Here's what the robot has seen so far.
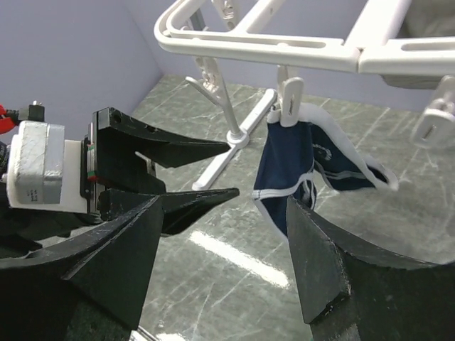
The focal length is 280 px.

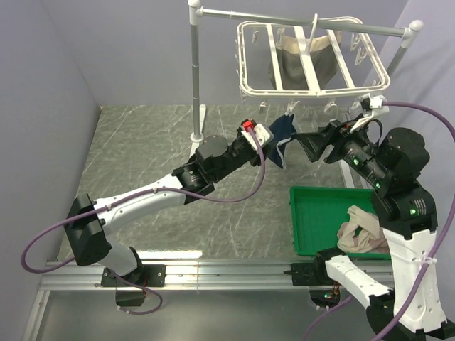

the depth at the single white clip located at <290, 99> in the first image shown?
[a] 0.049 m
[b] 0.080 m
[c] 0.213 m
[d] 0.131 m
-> [c] 0.213 m
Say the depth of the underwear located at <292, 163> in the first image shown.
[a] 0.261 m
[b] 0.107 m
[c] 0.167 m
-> [a] 0.261 m
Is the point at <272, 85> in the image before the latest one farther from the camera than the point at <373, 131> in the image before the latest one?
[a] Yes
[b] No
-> [a] Yes
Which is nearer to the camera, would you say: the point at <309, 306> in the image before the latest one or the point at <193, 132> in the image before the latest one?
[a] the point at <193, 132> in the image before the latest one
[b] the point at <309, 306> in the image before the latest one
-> [b] the point at <309, 306> in the image before the latest one
